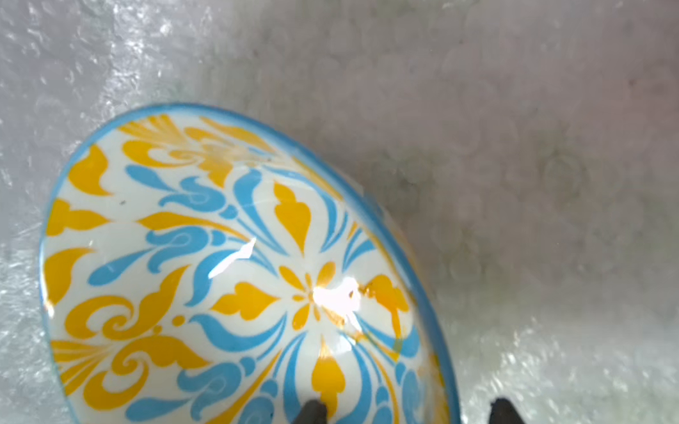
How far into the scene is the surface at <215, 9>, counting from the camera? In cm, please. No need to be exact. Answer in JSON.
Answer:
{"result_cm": 15}
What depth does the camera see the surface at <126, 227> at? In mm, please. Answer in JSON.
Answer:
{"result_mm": 141}
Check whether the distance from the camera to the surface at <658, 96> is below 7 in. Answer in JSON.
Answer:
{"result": true}
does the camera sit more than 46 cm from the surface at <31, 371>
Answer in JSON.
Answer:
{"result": false}
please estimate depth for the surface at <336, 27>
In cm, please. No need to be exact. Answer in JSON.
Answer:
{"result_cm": 13}
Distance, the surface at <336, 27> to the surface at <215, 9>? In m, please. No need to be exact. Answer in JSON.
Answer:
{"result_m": 0.05}
